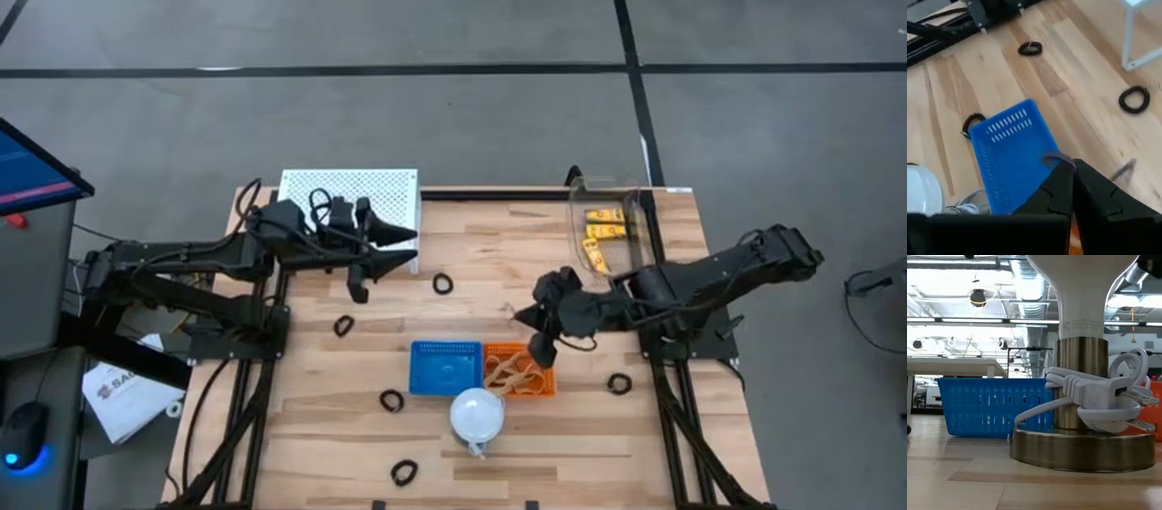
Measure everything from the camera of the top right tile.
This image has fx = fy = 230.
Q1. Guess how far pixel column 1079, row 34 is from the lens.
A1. The camera is 49.7 centimeters from pixel column 1079, row 34.

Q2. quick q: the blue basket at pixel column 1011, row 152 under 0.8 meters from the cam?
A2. yes

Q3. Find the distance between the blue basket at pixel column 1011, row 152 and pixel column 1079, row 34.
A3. approx 29.9 centimeters

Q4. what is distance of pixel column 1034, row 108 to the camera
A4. Depth: 36.4 centimeters.

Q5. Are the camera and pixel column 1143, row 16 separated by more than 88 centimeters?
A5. no

